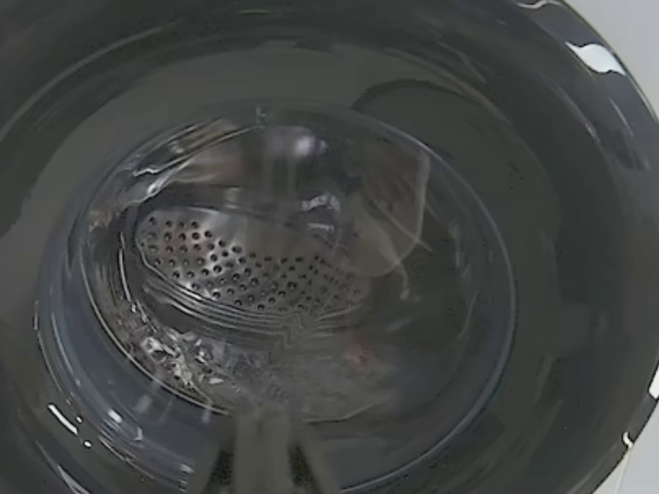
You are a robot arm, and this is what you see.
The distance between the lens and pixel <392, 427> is 23.6 in.
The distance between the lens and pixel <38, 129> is 18.1 in.
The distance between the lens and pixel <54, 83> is 17.6 in.
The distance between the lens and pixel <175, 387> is 24.0 in.
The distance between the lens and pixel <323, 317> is 23.0 in.
